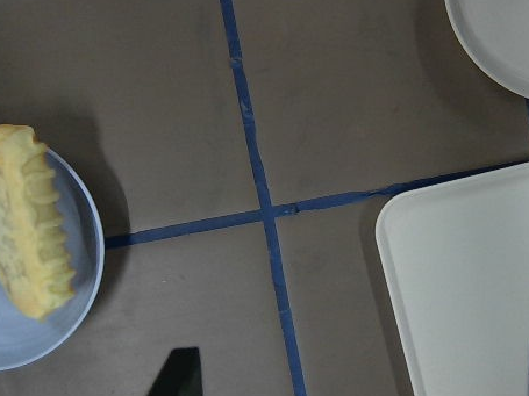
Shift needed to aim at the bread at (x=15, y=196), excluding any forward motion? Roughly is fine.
Left: 9 in and up: 0 in.
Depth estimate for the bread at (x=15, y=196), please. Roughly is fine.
16 in.
